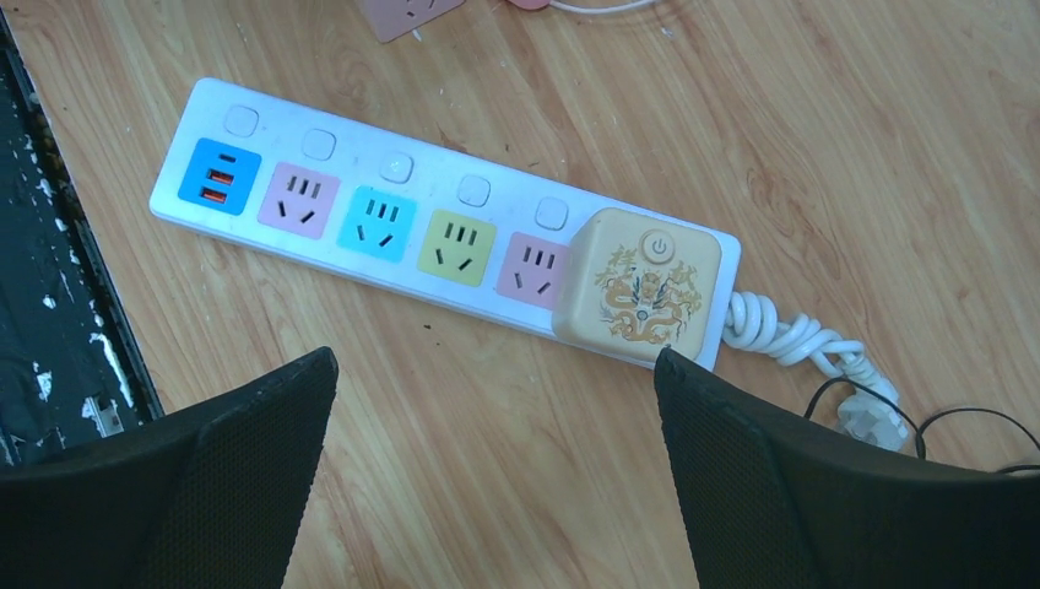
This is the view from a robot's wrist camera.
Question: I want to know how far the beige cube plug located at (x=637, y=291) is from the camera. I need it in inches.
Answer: 8.3

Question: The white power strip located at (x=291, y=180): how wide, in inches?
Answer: 3.1

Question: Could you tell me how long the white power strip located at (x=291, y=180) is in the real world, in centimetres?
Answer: 29.9

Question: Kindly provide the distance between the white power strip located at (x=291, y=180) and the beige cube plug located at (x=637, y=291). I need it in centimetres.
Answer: 18.2

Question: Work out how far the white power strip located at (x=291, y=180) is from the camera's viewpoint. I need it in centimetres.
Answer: 26.8

